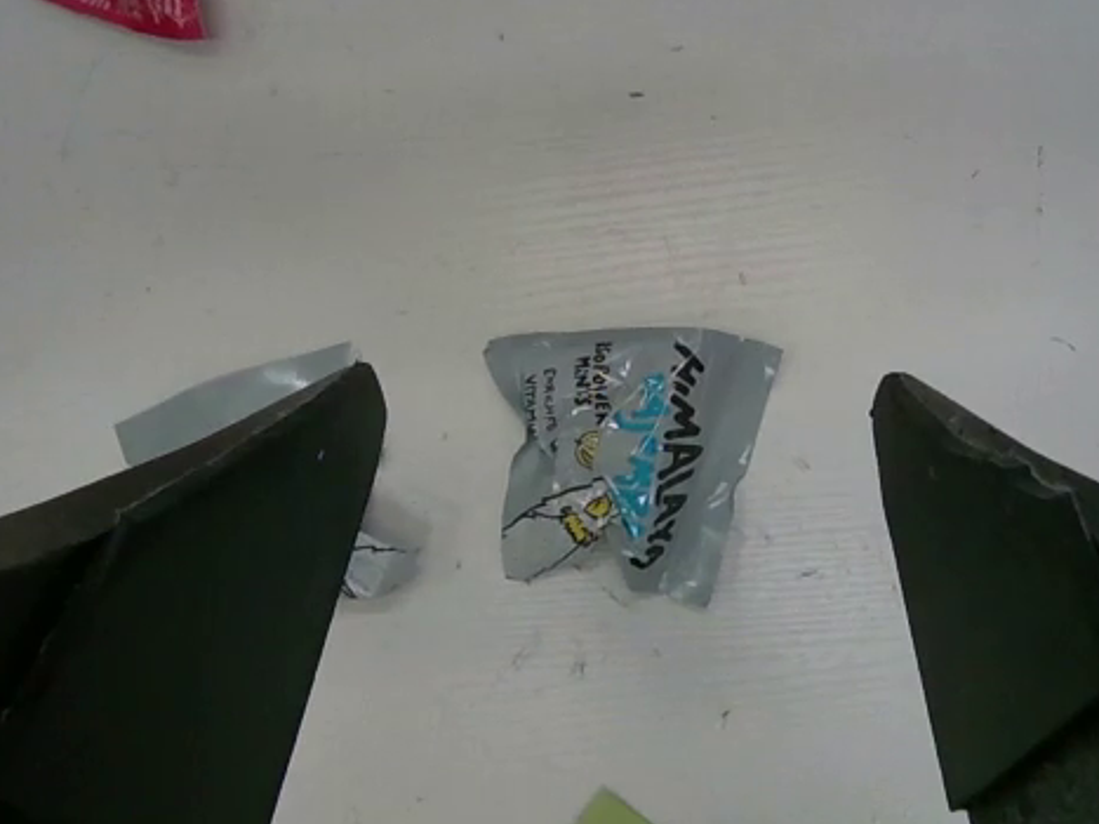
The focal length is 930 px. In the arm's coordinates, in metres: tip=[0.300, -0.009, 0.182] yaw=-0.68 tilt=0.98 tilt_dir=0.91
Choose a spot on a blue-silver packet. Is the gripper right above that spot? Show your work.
Blue-silver packet: pixel (629, 462)
Where the gripper would land: (654, 387)
Gap right in the picture ≈ -0.008 m
Gap up in the picture ≈ -0.024 m
Picture right, in the arm's axes = (cos(yaw), sin(yaw)) = (cos(-0.68), sin(-0.68)) = (0.778, -0.629)
Picture up, in the arm's axes = (-sin(yaw), cos(yaw)) = (0.629, 0.778)
Move = gap right × picture right + gap up × picture up = -0.008 × (0.778, -0.629) + (-0.024) × (0.629, 0.778) = (-0.021, -0.014) m
Goal = tip + move = (0.300, -0.009) + (-0.021, -0.014) = (0.279, -0.023) m
Length of the move = √((-0.021)² + (-0.014)²) = 0.025 m
Lined up (within 0.02 m)? 0.025 ≥ 0.02, so no
